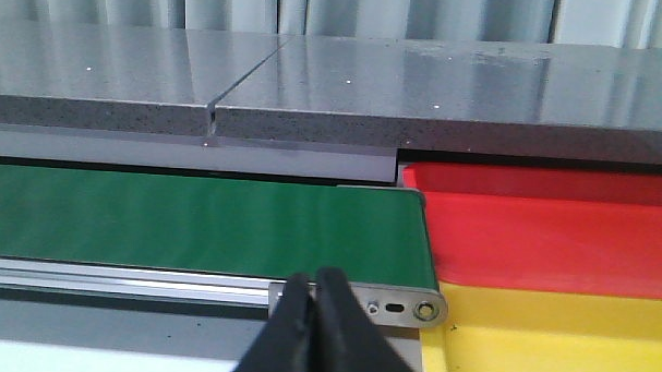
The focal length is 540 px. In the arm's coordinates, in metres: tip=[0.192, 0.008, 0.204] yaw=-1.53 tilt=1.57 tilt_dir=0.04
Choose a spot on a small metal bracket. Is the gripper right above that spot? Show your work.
Small metal bracket: at (404, 307)
Going straight down, the gripper lands: below the picture
Offset right in the picture ≈ 0.052 m
Offset up in the picture ≈ 0.191 m
Picture right, in the arm's axes = (cos(yaw), sin(yaw)) = (cos(-1.53), sin(-1.53)) = (0.041, -0.999)
Picture up, in the arm's axes = (-sin(yaw), cos(yaw)) = (0.999, 0.041)
Move = offset right · picture right + offset up · picture up = 0.052 · (0.041, -0.999) + 0.191 · (0.999, 0.041) = (0.193, -0.044) m
Goal = tip + move = (0.192, 0.008) + (0.193, -0.044) = (0.385, -0.036) m
Length of the move = √(0.193² + (-0.044)²) = 0.198 m
Lined up (within 0.02 m)? 0.198 ≥ 0.02, so no
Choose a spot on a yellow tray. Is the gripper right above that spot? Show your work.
Yellow tray: at (539, 364)
Going straight down, the gripper lands: below the picture
Offset right in the picture ≈ 0.149 m
Offset up in the picture ≈ 0.205 m
Picture right, in the arm's axes = (cos(yaw), sin(yaw)) = (cos(-1.53), sin(-1.53)) = (0.041, -0.999)
Picture up, in the arm's axes = (-sin(yaw), cos(yaw)) = (0.999, 0.041)
Move = offset right · picture right + offset up · picture up = 0.149 · (0.041, -0.999) + 0.205 · (0.999, 0.041) = (0.211, -0.140) m
Goal = tip + move = (0.192, 0.008) + (0.211, -0.140) = (0.403, -0.132) m
Length of the move = √(0.211² + (-0.140)²) = 0.253 m
Lined up (within 0.02 m)? 0.253 ≥ 0.02, so no
